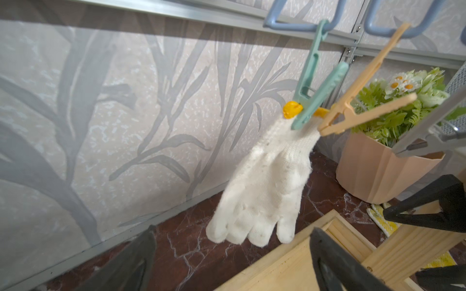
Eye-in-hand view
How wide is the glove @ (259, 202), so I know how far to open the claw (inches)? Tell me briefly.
For the glove @ (259, 202), the width is 3.1 inches.

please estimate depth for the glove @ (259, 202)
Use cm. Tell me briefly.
From the viewpoint of this photo, the glove @ (259, 202) is 20.3 centimetres away.

